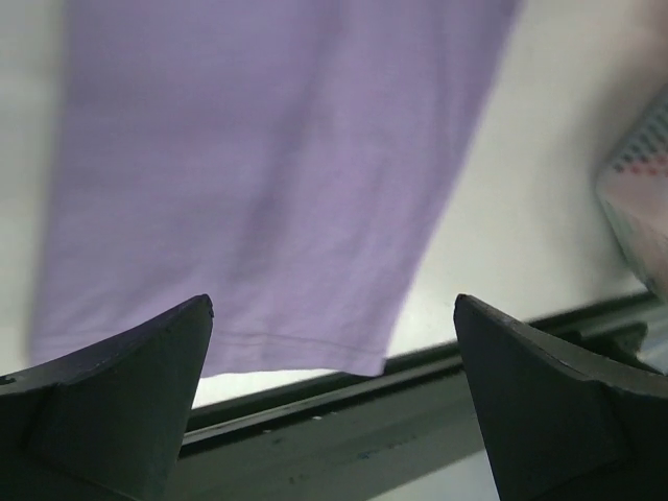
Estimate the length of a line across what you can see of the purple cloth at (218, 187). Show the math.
True size ≈ 22.7 cm
Opposite edges: (54, 187), (451, 187)
Apparent size = 451 - 54 = 397 px
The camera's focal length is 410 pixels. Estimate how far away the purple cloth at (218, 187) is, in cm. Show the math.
Distance = focal length × true size / apparent size = 410 × 22.7 / 397 = 23.4 cm
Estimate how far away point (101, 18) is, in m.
0.165
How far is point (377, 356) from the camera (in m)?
0.322
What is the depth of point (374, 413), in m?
0.350
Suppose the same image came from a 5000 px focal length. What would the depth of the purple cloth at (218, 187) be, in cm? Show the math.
Distance = focal length × true size / apparent size = 5000 × 22.7 / 397 = 285.9 cm
